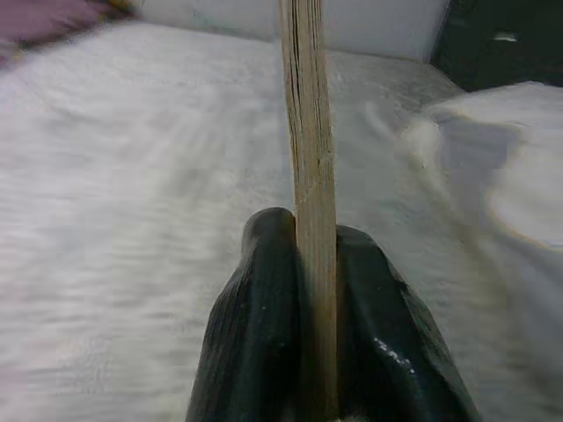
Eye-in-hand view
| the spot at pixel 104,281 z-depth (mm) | 315 |
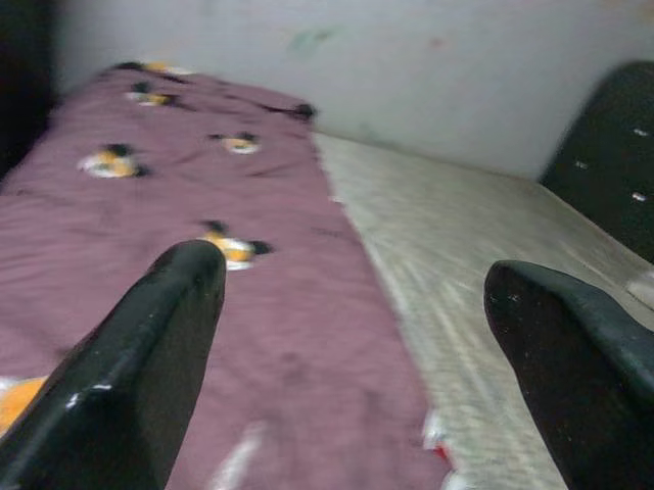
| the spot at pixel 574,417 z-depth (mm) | 70 |
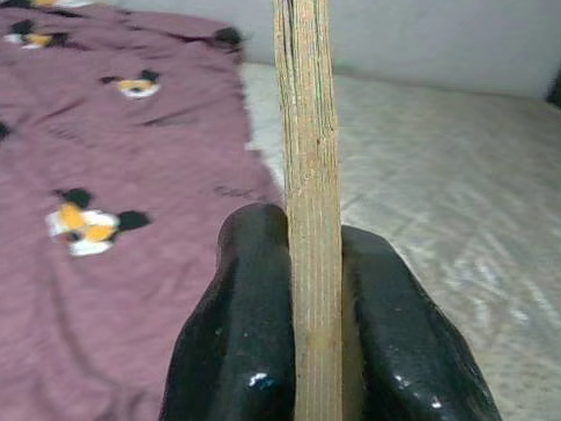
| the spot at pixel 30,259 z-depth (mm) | 543 |
